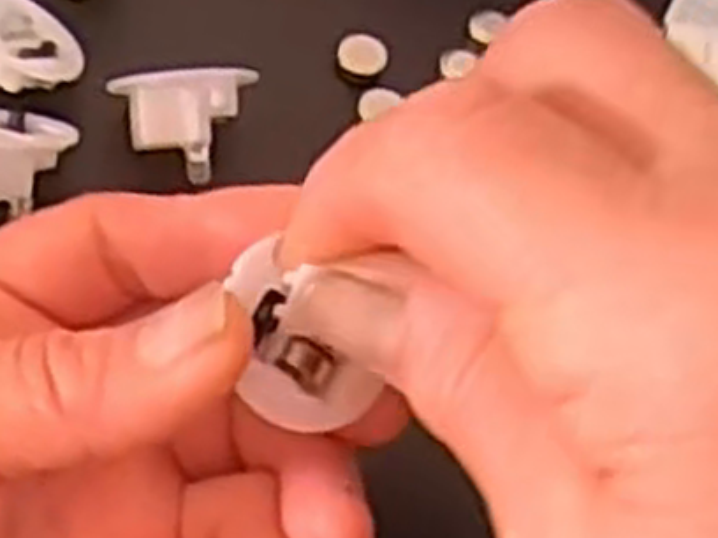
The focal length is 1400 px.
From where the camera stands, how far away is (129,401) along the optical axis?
0.698ft

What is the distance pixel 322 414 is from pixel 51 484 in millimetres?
51

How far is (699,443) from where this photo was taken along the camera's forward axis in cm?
15.8

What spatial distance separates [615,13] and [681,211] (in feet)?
0.16

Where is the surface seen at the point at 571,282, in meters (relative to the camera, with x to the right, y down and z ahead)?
(0.024, 0.002, 0.169)

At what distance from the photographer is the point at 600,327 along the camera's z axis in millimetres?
165

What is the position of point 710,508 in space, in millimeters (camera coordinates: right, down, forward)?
(37, 26, 158)

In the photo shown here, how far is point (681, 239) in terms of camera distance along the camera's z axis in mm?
165

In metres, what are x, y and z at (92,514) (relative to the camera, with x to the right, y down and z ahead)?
(-0.047, 0.044, 0.246)

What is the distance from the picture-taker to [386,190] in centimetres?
18.7

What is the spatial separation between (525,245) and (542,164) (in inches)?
0.41

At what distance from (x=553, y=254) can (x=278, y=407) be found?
7.6cm

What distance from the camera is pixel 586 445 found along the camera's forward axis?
16.7 centimetres

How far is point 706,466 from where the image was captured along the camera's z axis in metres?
0.16

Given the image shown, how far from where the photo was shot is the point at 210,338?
8.39 inches

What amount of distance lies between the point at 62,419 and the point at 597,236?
8.8 centimetres

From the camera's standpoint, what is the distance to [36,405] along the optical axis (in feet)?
0.69
